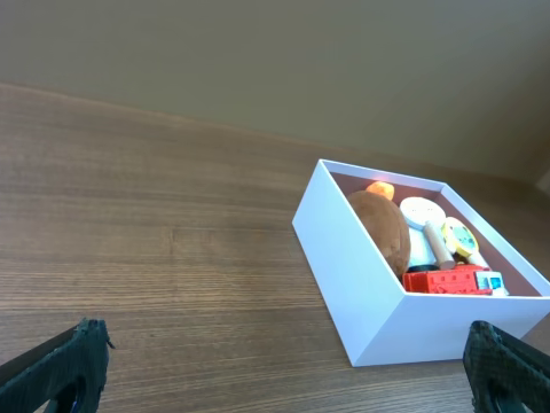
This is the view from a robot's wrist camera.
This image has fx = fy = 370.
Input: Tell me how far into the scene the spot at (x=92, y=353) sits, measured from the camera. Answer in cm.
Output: I'd estimate 9.0cm.
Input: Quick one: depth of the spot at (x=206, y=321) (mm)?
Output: About 302mm from the camera.
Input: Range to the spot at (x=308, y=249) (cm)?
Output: Approximately 40.5cm.
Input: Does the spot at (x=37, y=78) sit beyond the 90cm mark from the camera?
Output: no
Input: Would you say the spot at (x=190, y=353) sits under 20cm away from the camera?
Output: no
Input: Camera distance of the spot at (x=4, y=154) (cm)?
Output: Roughly 39.1cm from the viewpoint.
